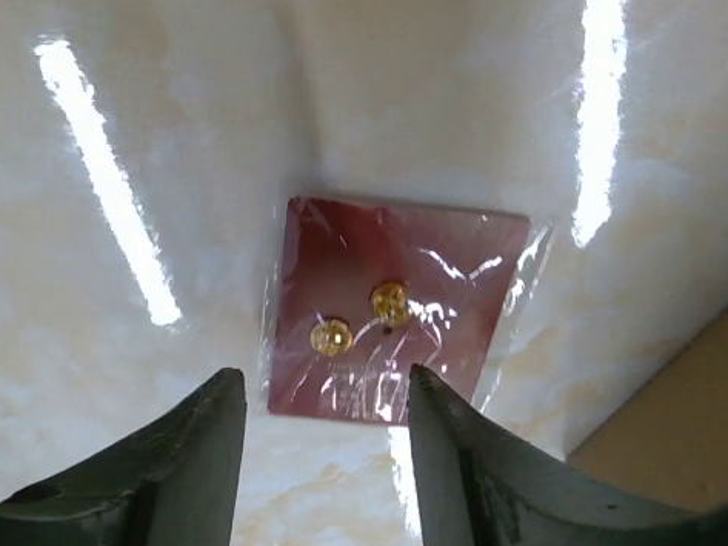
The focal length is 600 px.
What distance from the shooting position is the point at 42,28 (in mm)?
118

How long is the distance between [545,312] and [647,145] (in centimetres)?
4.8

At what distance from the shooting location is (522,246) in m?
0.15

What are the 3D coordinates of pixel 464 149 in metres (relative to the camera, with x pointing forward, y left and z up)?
(0.138, -0.022, 0.027)

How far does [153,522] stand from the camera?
0.08 metres

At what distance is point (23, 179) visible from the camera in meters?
0.13

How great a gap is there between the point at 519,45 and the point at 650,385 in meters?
0.11

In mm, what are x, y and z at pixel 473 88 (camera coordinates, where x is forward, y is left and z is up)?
(131, -23, 39)

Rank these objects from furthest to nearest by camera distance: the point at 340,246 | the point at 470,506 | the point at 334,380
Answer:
the point at 334,380 → the point at 340,246 → the point at 470,506

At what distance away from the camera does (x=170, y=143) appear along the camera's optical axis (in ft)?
0.43

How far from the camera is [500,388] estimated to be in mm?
176

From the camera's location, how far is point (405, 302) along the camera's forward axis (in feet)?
0.51

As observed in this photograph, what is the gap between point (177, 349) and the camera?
16.2cm

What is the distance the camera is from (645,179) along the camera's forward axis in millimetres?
145

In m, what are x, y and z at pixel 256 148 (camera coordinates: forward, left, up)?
(0.134, 0.024, 0.028)

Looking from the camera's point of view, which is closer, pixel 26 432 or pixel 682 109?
pixel 682 109

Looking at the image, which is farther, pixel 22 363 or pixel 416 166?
pixel 22 363

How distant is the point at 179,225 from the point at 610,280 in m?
0.11

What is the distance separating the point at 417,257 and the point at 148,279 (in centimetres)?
6.8

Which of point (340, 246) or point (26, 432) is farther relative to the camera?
point (26, 432)

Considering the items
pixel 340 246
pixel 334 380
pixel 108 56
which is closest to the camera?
pixel 108 56

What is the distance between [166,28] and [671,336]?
0.15 meters

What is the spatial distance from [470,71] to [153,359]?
0.11 m
